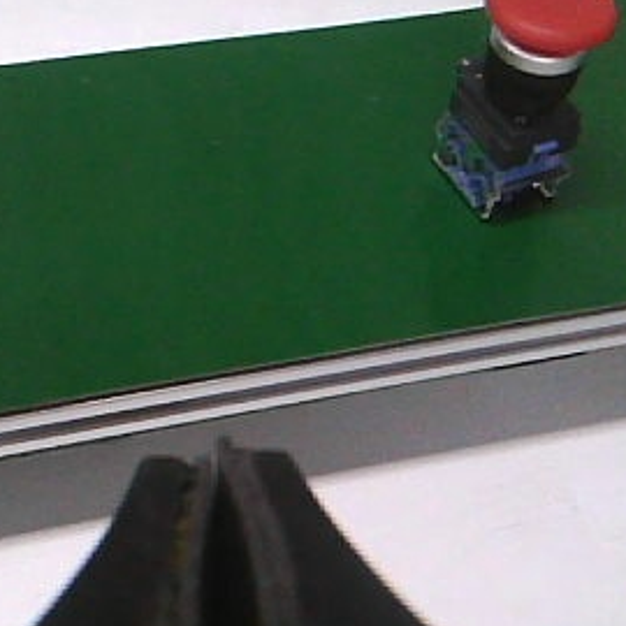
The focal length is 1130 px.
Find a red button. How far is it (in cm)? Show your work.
Pixel: (548, 8)
Edge pixels: (490, 11), (615, 11)
Size in pixels = 615 - 490 = 125 px
Actual size ≈ 3.4 cm
Depth = focal length * actual size / size in pixels = 1130 * 3.4 / 125 = 30.7 cm
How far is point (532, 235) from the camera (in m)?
0.37
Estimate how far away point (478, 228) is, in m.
0.37
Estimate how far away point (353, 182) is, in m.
0.38
